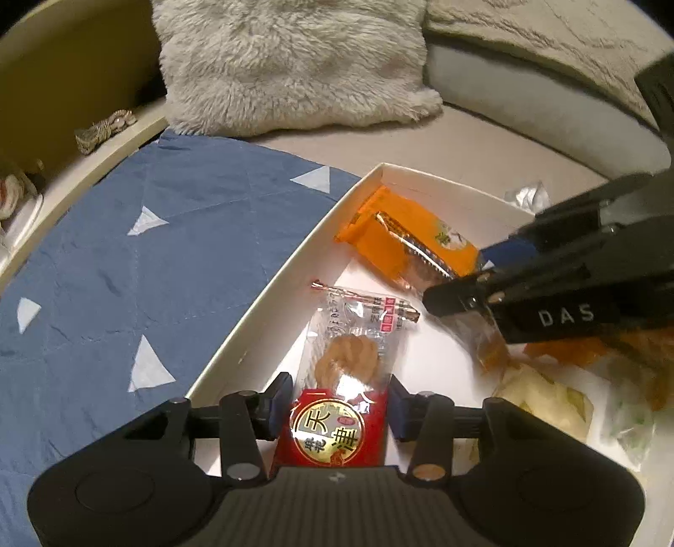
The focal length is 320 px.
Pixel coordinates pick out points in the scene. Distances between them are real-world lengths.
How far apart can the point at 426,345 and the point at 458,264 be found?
0.167 feet

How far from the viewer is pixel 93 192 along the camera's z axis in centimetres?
26.6

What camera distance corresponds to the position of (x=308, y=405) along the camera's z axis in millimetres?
121

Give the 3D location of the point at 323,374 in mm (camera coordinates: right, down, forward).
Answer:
(-5, 28, 130)

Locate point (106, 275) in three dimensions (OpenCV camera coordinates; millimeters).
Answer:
(-191, -26, 210)

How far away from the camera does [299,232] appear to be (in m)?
0.233

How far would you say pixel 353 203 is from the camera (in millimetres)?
190

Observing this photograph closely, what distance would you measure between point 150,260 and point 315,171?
165mm

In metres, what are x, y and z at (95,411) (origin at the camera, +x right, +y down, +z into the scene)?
(-0.162, 0.070, 0.158)

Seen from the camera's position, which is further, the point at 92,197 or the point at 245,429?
the point at 92,197

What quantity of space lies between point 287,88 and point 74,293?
293 mm

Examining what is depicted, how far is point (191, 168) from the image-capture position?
272mm

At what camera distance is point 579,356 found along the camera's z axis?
155mm

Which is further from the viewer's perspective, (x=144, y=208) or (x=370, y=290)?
(x=144, y=208)

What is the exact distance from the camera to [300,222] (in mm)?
238

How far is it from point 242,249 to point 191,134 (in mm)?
208

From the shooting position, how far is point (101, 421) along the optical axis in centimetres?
15.5

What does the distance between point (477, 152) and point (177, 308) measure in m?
0.366

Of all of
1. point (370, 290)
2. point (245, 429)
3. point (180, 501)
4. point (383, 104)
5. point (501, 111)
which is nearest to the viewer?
point (180, 501)

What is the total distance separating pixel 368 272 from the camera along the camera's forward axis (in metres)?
0.210

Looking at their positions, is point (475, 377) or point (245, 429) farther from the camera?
point (475, 377)

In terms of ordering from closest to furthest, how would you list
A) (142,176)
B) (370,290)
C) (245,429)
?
(245,429)
(370,290)
(142,176)

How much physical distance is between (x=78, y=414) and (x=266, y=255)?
0.183m
